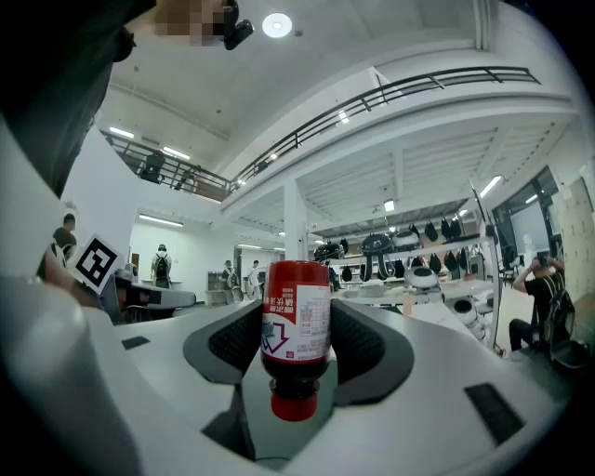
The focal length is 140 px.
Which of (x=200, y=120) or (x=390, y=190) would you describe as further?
(x=200, y=120)

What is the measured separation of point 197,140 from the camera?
3992 millimetres

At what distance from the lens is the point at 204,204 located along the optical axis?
3315 mm

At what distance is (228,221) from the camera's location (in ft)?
12.034

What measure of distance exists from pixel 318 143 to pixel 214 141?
15.529 ft

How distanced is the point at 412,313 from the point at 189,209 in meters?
4.490

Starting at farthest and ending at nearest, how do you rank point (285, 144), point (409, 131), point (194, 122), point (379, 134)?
point (194, 122), point (285, 144), point (379, 134), point (409, 131)

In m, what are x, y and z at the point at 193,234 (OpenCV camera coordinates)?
(-3.403, -0.020, 3.971)

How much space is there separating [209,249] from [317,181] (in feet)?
13.311

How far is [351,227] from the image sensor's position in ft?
6.397

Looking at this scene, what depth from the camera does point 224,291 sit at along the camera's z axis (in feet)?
13.551

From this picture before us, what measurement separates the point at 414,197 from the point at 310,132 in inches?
110.32

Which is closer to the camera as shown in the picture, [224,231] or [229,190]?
[229,190]

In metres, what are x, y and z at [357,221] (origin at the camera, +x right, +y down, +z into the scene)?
(0.612, -0.143, 1.415)

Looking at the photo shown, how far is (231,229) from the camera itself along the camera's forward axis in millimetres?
5057

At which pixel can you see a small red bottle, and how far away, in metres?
(296, 324), 0.072 metres

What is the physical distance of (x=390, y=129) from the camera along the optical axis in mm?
1171

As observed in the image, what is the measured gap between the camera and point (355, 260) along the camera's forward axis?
136.1cm
